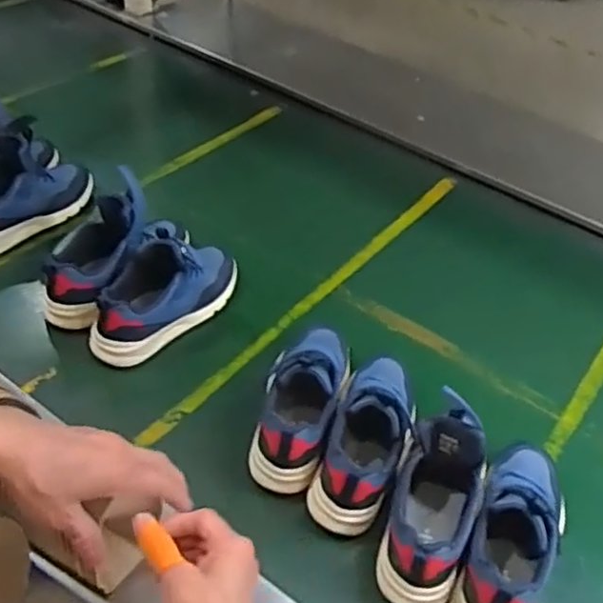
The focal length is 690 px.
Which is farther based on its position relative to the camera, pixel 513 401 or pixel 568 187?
pixel 568 187

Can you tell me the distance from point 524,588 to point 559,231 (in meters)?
0.639

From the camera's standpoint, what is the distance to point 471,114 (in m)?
1.211

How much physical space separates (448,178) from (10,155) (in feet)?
2.195

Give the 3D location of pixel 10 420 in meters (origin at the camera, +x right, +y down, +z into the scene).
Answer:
(-0.195, 0.079, 0.458)

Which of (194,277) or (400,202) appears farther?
(400,202)

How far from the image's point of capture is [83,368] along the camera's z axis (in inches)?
31.57

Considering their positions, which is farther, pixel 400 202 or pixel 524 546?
pixel 400 202

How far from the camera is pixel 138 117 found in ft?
3.946

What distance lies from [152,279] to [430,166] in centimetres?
54.8

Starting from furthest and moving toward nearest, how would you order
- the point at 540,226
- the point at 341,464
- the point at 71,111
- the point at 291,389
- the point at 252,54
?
the point at 252,54, the point at 71,111, the point at 540,226, the point at 291,389, the point at 341,464

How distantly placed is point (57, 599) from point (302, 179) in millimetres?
687

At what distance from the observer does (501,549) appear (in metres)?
0.668

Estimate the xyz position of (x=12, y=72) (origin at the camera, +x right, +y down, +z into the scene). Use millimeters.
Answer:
(-547, -433, 1301)

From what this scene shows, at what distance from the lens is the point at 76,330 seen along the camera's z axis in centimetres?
82.1

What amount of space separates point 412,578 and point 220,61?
1052 millimetres

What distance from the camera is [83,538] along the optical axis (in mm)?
488

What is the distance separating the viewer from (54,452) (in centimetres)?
46.4

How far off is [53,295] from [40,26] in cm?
86.9

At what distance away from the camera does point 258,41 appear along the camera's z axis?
1397 mm

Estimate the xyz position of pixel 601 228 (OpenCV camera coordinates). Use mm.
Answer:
(468, -114, 1079)

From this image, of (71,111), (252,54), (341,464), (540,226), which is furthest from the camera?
(252,54)

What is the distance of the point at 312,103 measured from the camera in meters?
1.251
